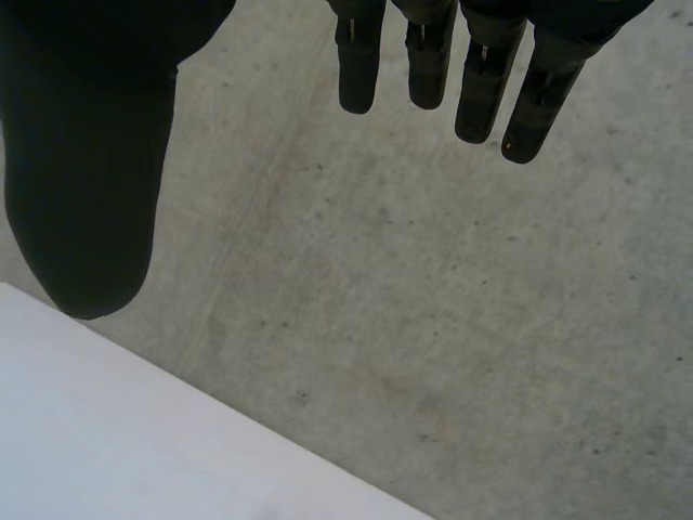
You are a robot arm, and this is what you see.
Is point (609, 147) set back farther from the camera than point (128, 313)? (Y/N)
N
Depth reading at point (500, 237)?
approx. 65.4 cm
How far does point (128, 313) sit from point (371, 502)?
approx. 51.2 cm
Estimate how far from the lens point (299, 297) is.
approx. 70.1 cm
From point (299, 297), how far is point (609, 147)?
approx. 52.7 cm
